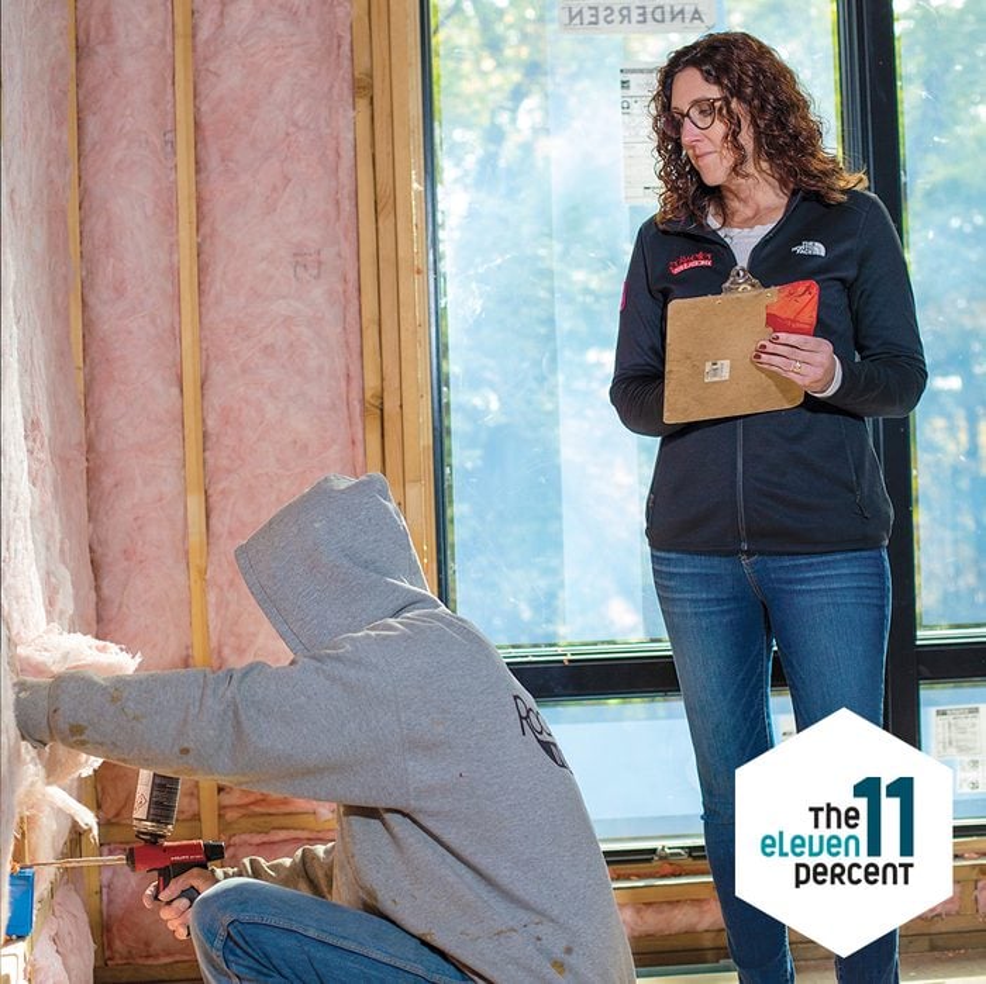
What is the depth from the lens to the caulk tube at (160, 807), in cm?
179.8
